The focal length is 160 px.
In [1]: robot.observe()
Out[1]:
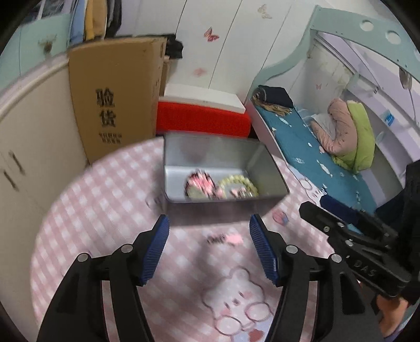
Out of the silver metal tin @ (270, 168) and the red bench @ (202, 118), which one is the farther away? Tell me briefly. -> The red bench is further away.
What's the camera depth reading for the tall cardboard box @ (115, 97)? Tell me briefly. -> 60.1 cm from the camera.
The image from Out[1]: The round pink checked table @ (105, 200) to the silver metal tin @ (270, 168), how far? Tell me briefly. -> I'd say 23.0 cm.
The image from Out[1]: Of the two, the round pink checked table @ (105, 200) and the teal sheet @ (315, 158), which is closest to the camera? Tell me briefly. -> The round pink checked table, I think.
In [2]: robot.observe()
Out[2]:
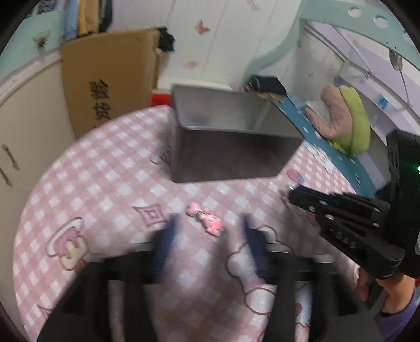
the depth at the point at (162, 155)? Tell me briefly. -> Roughly 18.3 cm.
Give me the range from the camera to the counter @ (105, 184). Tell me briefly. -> 14.0 cm.
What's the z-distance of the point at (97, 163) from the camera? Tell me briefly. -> About 15.2 cm from the camera.
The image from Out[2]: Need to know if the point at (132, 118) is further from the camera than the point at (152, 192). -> Yep.
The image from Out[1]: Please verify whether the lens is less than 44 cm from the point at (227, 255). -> Yep.
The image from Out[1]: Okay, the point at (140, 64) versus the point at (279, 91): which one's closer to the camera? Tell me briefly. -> The point at (140, 64), I think.
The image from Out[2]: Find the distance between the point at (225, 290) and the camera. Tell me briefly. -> Somewhere near 10.9 cm.
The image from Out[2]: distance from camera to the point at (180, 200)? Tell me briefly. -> 15.3 cm, roughly.
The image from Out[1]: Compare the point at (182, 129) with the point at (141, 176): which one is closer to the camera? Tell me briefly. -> Going with the point at (141, 176).
